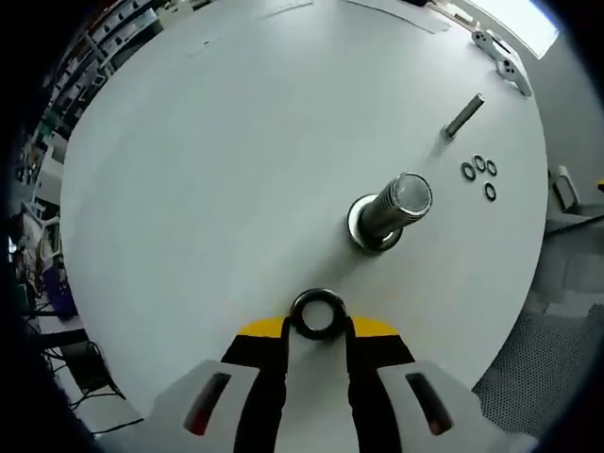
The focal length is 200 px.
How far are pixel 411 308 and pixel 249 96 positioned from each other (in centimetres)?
23.1

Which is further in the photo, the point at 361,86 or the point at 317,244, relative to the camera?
the point at 361,86

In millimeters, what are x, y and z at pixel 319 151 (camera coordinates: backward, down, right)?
(-144, -59, 4)

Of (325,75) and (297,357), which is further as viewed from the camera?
(325,75)

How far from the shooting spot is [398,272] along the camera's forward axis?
0.420ft

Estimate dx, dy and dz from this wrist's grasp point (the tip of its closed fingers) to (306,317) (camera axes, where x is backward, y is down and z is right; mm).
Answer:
(0, 8, -3)

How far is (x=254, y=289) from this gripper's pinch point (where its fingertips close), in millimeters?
40

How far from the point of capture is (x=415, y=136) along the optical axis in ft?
0.478

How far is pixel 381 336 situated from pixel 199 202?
0.154m

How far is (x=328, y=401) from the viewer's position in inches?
4.41

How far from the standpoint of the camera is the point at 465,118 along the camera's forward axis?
0.112m

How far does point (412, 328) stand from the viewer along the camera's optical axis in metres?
0.121

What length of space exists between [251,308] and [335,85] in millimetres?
207

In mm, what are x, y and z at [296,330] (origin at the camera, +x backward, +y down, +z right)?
(-122, 68, -11)

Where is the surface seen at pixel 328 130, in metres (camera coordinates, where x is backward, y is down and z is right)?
(-0.147, -0.080, 0.012)

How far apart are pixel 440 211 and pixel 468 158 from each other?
0.076 metres

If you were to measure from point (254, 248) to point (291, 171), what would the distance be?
0.202 ft

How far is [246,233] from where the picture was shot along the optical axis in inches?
5.31

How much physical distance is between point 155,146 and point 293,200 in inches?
6.88

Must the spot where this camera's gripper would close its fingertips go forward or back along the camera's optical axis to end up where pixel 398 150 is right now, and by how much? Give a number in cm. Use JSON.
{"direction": "forward", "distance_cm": 1.9}

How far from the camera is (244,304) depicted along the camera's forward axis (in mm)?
127

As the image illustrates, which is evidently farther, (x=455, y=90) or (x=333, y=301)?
(x=455, y=90)

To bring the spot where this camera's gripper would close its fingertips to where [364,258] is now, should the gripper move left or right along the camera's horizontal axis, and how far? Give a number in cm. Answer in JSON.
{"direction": "right", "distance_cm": 3.7}

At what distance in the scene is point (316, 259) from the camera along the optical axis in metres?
0.131

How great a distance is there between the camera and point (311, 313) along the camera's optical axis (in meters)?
0.125
